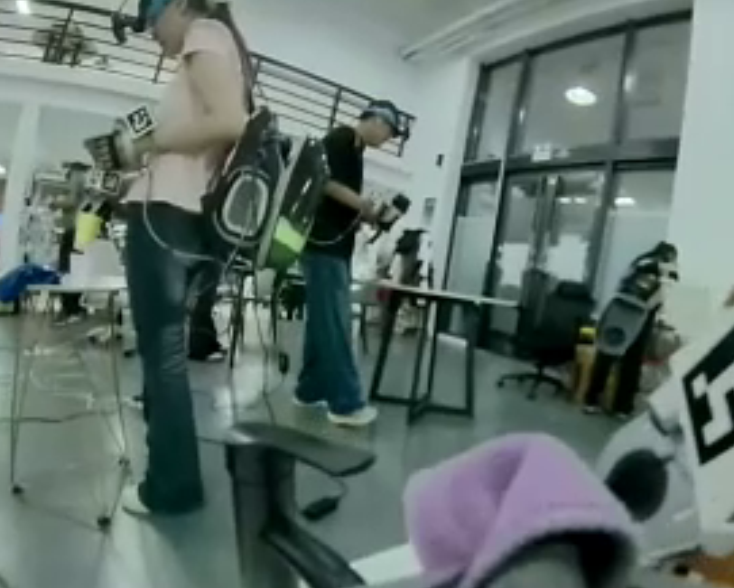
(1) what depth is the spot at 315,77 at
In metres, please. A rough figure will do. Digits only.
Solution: 6.4
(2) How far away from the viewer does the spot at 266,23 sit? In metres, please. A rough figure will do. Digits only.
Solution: 6.0
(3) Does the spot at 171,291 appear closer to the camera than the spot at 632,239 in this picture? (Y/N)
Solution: Y.
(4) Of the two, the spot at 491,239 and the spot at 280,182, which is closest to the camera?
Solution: spot at 280,182
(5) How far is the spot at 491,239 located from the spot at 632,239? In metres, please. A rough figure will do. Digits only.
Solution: 2.1
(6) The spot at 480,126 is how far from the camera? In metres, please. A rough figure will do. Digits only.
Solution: 6.2
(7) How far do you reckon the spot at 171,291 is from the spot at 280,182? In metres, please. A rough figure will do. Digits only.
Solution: 0.4
